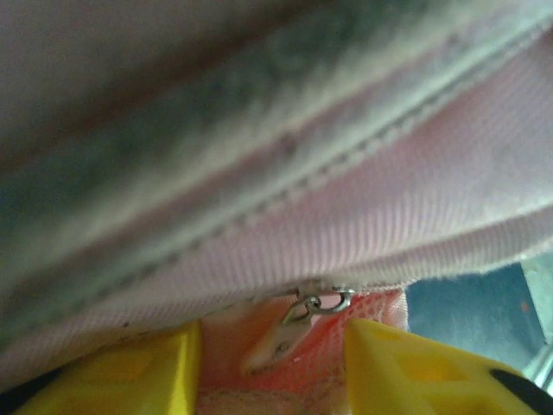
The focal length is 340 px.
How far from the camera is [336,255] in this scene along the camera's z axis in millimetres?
64

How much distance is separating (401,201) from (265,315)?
45 mm

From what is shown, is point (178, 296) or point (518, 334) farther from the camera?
point (518, 334)

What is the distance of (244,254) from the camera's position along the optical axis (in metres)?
0.06

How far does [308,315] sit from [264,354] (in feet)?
0.05

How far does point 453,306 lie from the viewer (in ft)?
0.66

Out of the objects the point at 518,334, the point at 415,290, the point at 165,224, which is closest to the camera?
the point at 165,224

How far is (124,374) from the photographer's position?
0.212 feet

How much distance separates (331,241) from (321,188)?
10mm

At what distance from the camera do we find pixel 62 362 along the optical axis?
0.06m

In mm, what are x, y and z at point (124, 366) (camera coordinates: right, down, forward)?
(-29, 31, 67)

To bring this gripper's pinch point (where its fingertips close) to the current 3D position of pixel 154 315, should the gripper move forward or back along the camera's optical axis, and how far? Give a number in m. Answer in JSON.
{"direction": "back", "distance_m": 0.028}

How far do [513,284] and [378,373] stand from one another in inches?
9.00

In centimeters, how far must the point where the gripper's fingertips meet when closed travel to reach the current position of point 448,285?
15.3

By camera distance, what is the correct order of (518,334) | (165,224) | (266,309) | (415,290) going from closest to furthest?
(165,224) → (266,309) → (415,290) → (518,334)

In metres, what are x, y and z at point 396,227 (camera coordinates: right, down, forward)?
(0.024, 0.003, 0.064)

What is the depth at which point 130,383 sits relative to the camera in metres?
0.06

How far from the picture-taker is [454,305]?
203 millimetres

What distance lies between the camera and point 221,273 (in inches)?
2.43

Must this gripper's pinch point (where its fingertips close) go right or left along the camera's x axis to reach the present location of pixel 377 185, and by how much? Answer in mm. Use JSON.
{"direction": "right", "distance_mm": 19}

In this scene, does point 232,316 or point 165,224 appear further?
point 232,316

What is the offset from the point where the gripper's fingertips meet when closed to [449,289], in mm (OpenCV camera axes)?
(107, 13, 109)

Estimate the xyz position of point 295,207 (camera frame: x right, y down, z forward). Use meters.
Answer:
(0.004, -0.001, 0.061)

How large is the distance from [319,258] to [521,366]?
253 millimetres

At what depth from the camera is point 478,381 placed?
0.06 meters

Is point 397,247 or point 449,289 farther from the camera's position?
point 449,289
